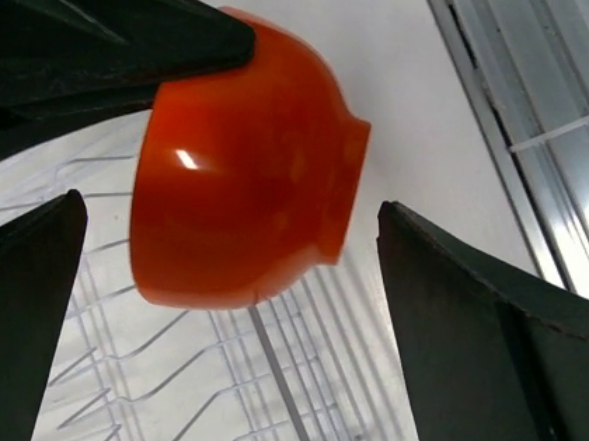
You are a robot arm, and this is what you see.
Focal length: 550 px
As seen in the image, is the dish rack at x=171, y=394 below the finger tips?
yes
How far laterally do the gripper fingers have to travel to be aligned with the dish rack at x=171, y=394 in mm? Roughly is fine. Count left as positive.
+55
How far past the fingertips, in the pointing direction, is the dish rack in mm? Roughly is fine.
36
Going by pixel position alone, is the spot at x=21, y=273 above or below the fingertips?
below
